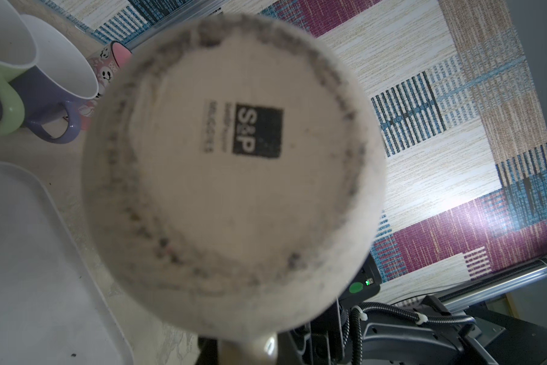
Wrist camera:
Input: I want to touch the mug at x=57, y=85. How should I move, in my own frame? Tell me briefly.
Output: 20.2 centimeters left, 7.2 centimeters up and 16.8 centimeters forward in the gripper frame.
